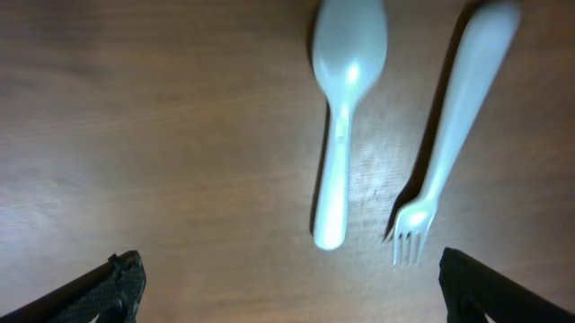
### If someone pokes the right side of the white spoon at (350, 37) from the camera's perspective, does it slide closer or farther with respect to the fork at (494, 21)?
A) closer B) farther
B

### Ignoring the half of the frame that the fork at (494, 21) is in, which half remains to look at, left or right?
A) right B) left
B

